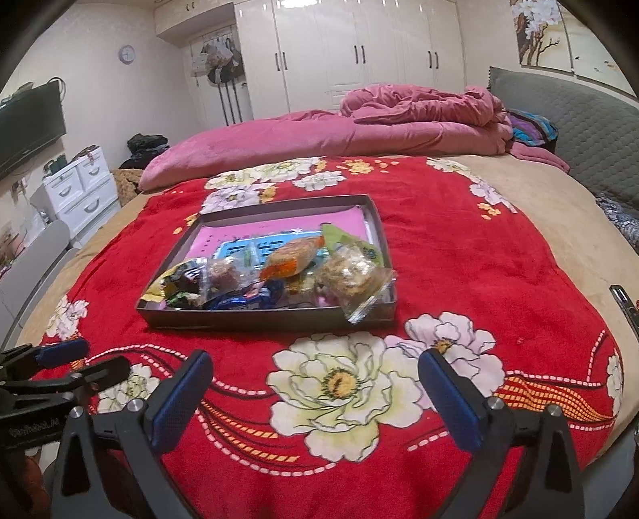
1. What's the distance from my viewpoint to the spot at pixel x=352, y=351 in centimetres? No need to be exact. Format: JSON
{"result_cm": 21}
2. Does the gap between the lens and the spot at pixel x=471, y=272 exceed 59 centimeters? Format: JSON
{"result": false}
3. I need to know which is nearer the camera, the spot at pixel x=135, y=181 or the spot at pixel x=403, y=374. Format: JSON
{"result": "spot at pixel x=403, y=374"}
4. In this image, is the spot at pixel x=171, y=424 over 4 centimeters away from the camera? Format: JSON
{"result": true}
5. Give me the depth of the spot at pixel x=189, y=438. (in centimetres) No need to be exact. Format: JSON
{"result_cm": 14}
6. what is distance of the spot at pixel x=414, y=189 to the camera
(in centimetres) No need to be exact. Format: JSON
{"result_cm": 42}
7. The spot at pixel x=352, y=351 is how far from the spot at pixel x=189, y=438 in centimetres? No need to be exact. Format: JSON
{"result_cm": 17}
